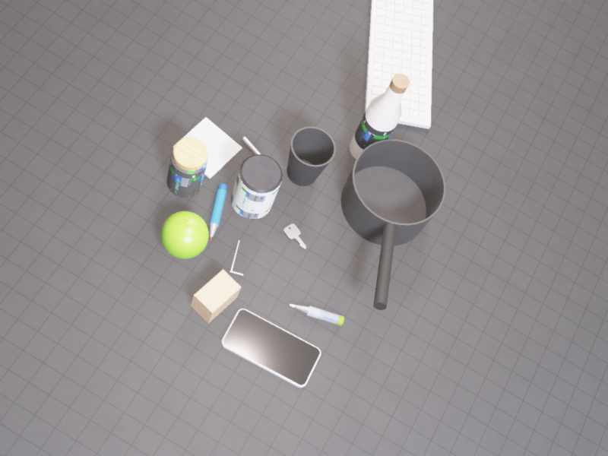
1. does the camera sit more than 3.2 meters from the key seen at x=294, y=234
no
2. Which is closer to the camera if you compare the spot at pixel x=574, y=44 and the can seen at x=256, y=186?
the can seen at x=256, y=186
3. What's the camera depth reading for the cup seen at x=310, y=152? (in metres)
about 1.75 meters
4. How far away does the spot at pixel x=25, y=5 sit from the point where this was shot? (in metres)
about 1.79 meters
